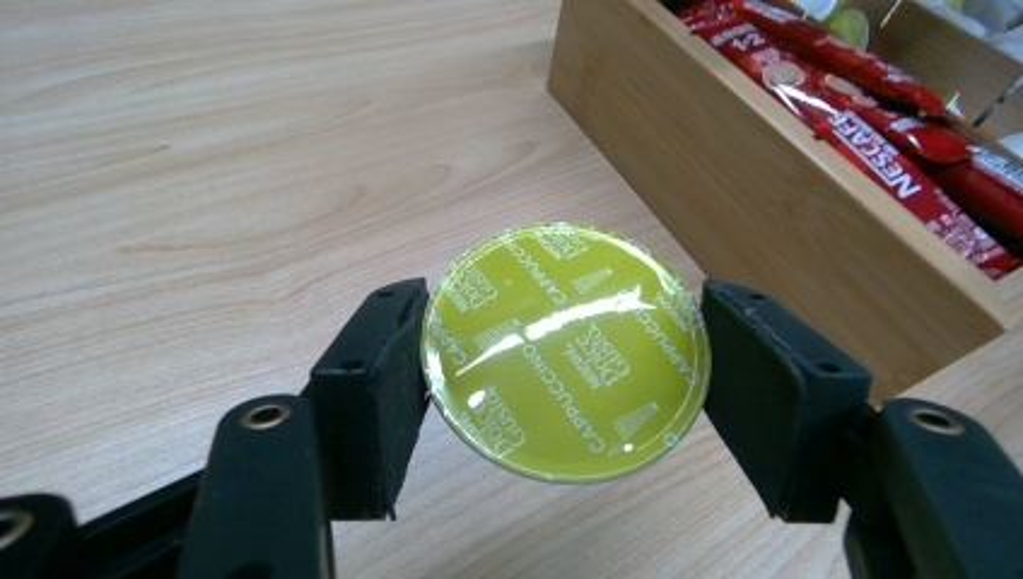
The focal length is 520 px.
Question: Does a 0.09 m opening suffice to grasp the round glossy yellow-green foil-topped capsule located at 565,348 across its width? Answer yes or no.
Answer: Yes

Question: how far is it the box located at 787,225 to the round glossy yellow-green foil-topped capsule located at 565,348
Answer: Approximately 0.145 m

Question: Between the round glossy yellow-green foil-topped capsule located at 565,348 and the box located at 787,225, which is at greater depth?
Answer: The box

